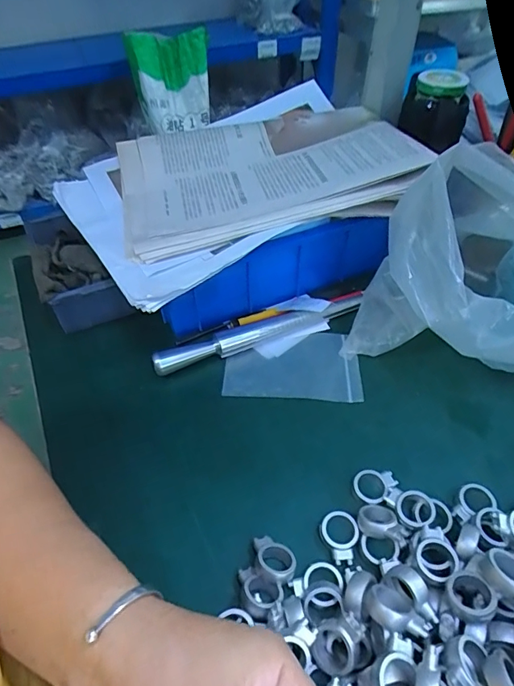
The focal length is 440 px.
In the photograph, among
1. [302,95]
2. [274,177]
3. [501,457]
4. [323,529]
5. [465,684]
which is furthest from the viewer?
[302,95]

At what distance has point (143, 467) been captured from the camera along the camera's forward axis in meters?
0.35

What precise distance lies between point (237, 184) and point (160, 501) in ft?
0.97

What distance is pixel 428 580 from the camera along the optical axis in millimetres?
265

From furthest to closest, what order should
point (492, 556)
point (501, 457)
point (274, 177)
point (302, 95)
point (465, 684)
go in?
point (302, 95) > point (274, 177) > point (501, 457) > point (492, 556) > point (465, 684)

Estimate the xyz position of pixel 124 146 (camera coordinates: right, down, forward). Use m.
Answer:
(-0.151, -0.224, 0.501)

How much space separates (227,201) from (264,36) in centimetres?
138.8

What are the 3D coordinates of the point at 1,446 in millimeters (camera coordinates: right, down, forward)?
(-156, 63, 268)

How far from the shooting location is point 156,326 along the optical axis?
439 millimetres

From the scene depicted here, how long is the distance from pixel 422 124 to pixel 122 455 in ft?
1.39

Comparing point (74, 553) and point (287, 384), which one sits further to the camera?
point (287, 384)

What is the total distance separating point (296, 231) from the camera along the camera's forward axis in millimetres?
391

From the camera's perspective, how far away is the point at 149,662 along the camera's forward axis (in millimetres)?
179

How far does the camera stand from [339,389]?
391mm

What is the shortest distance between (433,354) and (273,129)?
29.3cm

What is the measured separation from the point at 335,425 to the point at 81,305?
0.26 metres

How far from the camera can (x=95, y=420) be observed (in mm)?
385

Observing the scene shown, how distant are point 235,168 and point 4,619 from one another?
1.311 ft

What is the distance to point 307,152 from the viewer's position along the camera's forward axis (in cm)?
43.4

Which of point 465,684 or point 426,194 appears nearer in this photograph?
point 465,684

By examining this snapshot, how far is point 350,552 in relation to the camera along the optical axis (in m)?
0.29

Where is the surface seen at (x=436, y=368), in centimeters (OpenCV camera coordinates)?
(16.5, 2.3, 40.4)
